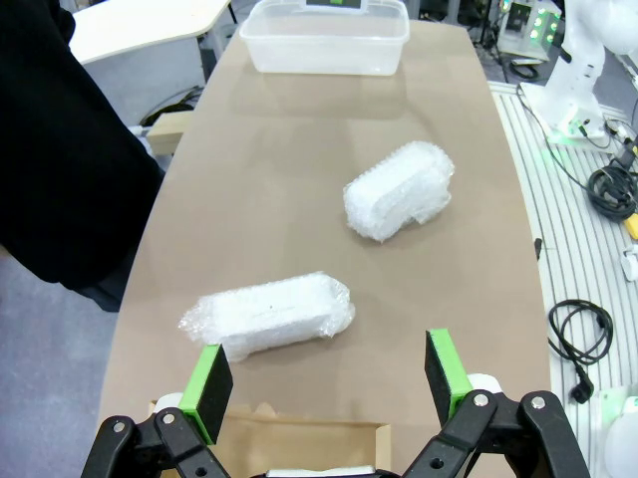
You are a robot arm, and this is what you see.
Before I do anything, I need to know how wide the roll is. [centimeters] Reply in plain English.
The roll is roughly 7.1 cm across.
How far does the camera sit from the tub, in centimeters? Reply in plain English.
The tub is at a depth of 58.4 cm.
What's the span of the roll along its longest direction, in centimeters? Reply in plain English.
The span of the roll along its longest direction is 17.4 cm.
